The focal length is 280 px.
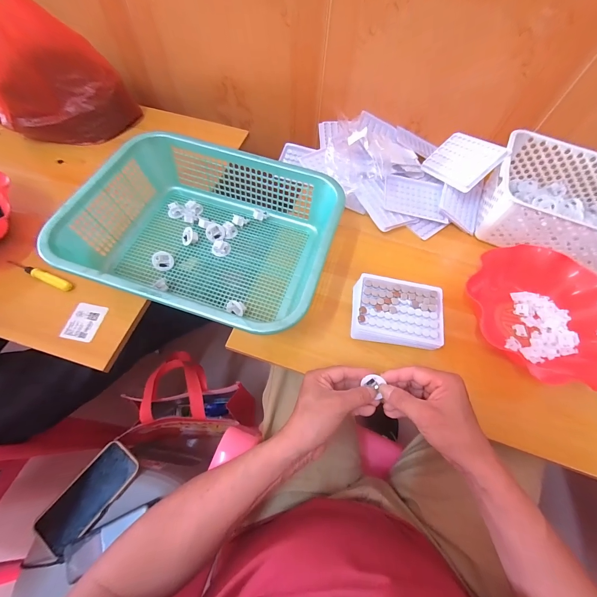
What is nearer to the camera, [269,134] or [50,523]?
[50,523]

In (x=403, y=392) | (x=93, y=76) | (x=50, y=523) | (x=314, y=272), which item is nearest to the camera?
(x=403, y=392)

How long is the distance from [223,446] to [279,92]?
2.477 ft

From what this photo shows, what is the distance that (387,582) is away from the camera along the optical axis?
24.8 centimetres

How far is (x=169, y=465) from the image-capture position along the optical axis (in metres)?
0.566

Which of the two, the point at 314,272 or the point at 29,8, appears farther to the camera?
the point at 29,8

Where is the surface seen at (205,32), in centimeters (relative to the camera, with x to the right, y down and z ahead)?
(-20.3, -57.9, 60.9)

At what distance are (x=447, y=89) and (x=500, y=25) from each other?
10.8 cm

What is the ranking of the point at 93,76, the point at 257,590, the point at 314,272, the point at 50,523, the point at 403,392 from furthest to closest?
the point at 93,76 → the point at 50,523 → the point at 314,272 → the point at 403,392 → the point at 257,590

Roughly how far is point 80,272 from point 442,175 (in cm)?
63.9

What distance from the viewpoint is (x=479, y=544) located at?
37.4 cm

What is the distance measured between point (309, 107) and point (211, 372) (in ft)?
2.598

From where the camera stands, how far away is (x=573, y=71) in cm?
48.2

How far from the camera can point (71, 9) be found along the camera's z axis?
0.649m

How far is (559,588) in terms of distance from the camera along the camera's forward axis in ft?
0.827

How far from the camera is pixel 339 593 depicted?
0.239 metres

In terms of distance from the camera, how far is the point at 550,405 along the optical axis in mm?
421

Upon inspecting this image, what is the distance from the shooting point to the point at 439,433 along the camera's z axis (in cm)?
29.5

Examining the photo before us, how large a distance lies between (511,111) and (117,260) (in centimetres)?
79.5

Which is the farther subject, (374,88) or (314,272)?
(374,88)

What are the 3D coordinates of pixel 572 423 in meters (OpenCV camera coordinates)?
(0.402, 0.183, 0.409)

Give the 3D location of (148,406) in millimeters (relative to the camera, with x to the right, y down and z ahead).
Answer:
(-304, 218, 565)

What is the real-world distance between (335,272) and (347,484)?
1.128 feet
